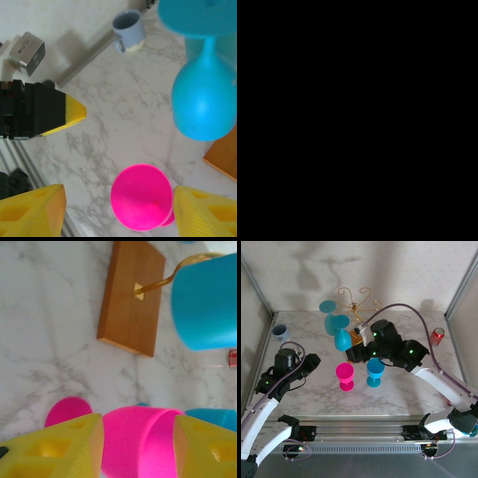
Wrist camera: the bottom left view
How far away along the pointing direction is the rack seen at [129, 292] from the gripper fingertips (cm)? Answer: 32.0 cm.
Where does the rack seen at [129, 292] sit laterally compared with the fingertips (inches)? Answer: Left 0.8 in.
